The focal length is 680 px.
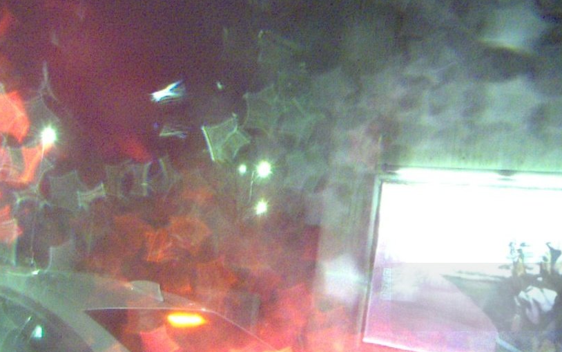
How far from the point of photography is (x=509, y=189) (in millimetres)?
10658

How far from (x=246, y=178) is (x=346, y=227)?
26879 millimetres

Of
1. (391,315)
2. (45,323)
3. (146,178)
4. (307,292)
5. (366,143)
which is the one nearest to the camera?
(45,323)

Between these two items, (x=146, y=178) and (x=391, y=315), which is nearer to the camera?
(x=391, y=315)

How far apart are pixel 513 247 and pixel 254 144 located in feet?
88.2

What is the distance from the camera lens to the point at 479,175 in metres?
10.3

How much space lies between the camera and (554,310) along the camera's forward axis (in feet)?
33.3

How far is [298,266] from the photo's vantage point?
604 inches

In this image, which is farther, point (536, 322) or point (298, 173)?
point (298, 173)

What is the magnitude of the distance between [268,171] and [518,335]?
26.4 metres

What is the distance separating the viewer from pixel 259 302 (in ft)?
39.6

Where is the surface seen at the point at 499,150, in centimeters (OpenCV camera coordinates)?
(317, -31, 1090)

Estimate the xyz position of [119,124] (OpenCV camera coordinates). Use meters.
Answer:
(-6.78, -2.10, 28.43)

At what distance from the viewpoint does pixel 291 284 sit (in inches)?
572

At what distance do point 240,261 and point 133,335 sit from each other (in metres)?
13.6

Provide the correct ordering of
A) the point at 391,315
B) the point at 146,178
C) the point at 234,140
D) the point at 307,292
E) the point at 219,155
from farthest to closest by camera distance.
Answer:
the point at 234,140 → the point at 219,155 → the point at 146,178 → the point at 307,292 → the point at 391,315

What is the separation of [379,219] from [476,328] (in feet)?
7.01

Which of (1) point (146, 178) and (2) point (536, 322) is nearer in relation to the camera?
(2) point (536, 322)

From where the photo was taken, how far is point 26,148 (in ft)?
234

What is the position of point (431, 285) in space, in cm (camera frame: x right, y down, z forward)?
(225, 161, 1073)

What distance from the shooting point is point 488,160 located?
10.9m

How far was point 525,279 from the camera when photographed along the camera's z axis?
10375 mm

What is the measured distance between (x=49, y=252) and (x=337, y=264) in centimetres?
5951
